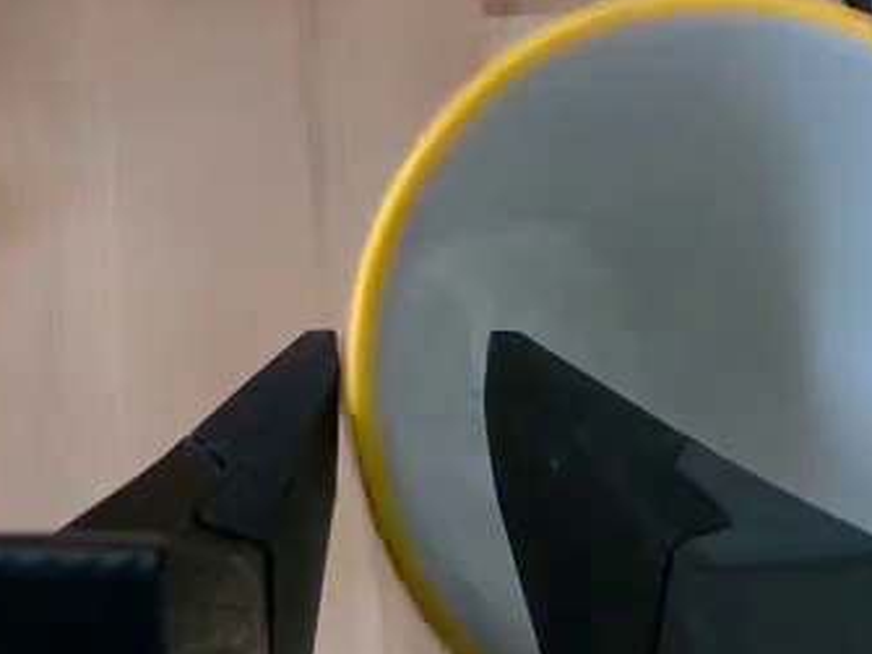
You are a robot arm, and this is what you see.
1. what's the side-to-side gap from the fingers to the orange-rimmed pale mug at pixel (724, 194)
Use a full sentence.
The side offset from the fingertips to the orange-rimmed pale mug at pixel (724, 194) works out to 4.4 centimetres right.
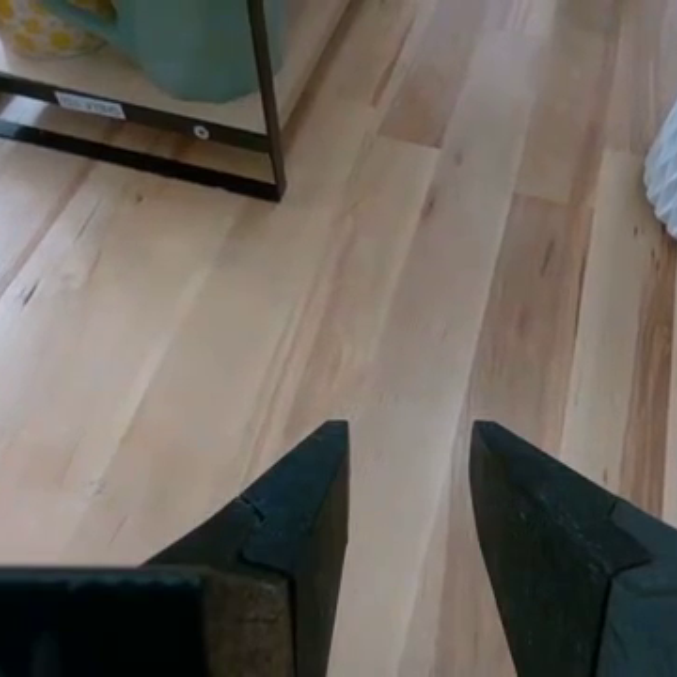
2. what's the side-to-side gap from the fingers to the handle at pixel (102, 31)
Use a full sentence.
The side offset from the fingertips to the handle at pixel (102, 31) works out to 12.8 centimetres left.
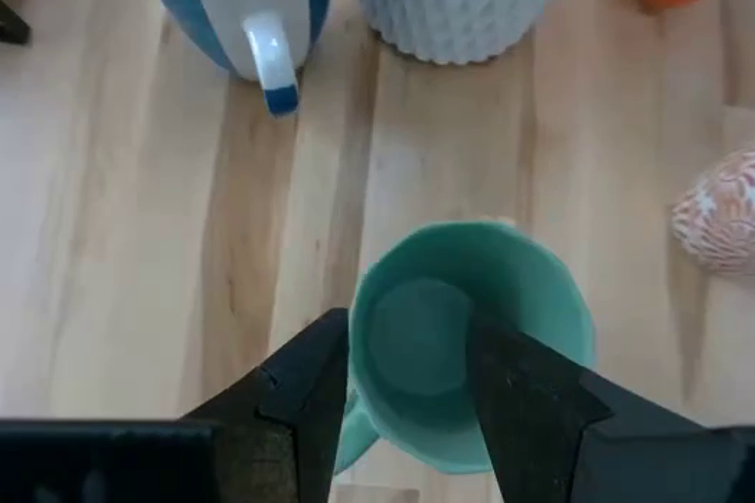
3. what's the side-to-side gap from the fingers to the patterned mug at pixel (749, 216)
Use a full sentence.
The side offset from the fingertips to the patterned mug at pixel (749, 216) works out to 16.9 centimetres right.
